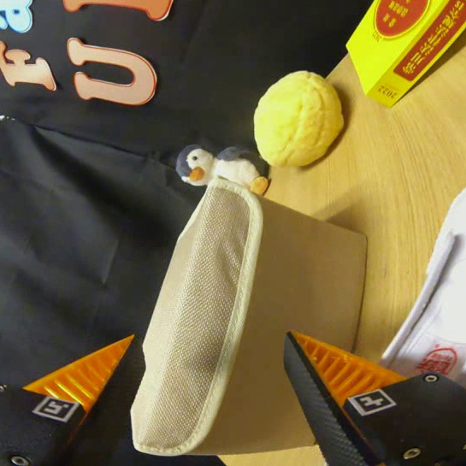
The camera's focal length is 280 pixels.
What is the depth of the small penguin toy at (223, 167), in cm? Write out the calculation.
Physical span ~ 18.9 cm
Opposite edges: (176, 160), (260, 173)
Span in pixels = sqrt((260 - 176)**2 + (173 - 160)**2) = 85 px
Depth = focal length * physical span / span in pixels = 280 * 18.9 / 85 = 62.3 cm
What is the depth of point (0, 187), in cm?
98.6
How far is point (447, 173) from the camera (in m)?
0.172
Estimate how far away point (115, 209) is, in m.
1.077
